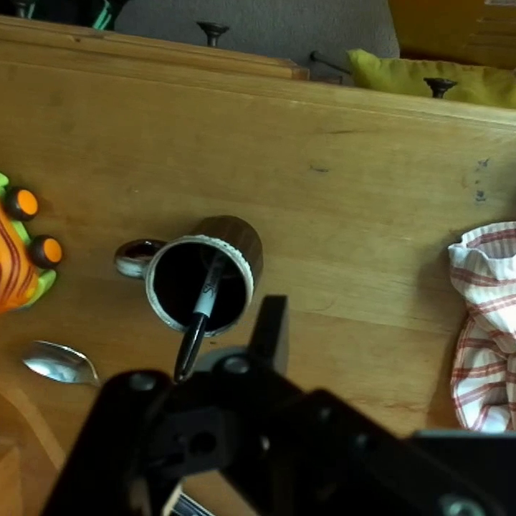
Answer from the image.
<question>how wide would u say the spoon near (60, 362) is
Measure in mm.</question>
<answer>35 mm</answer>
